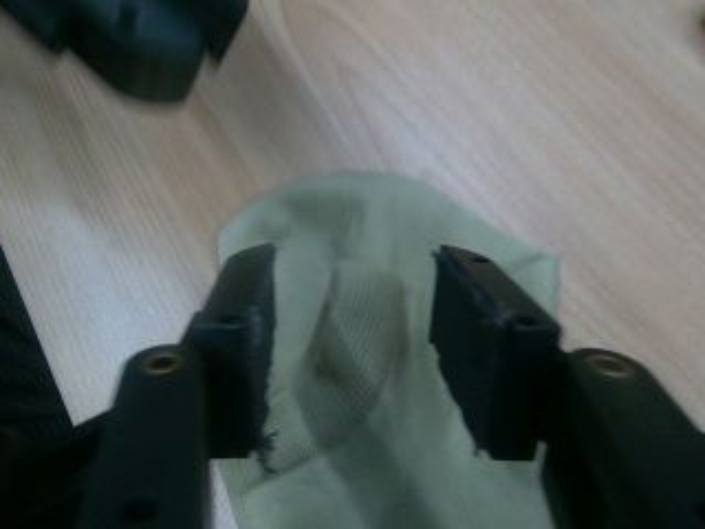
Of the pale green sock at (371, 331) and the surface at (626, 133), the camera is closer to the pale green sock at (371, 331).
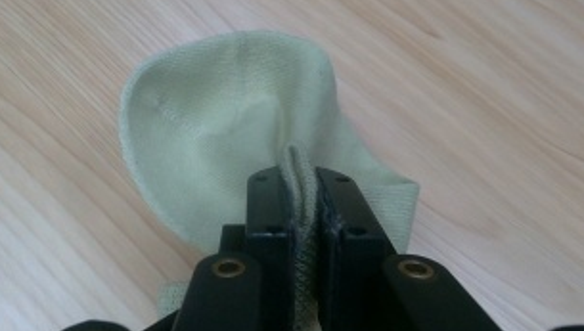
Of the surface at (14, 138) and the surface at (429, 316), the camera is closer to the surface at (429, 316).
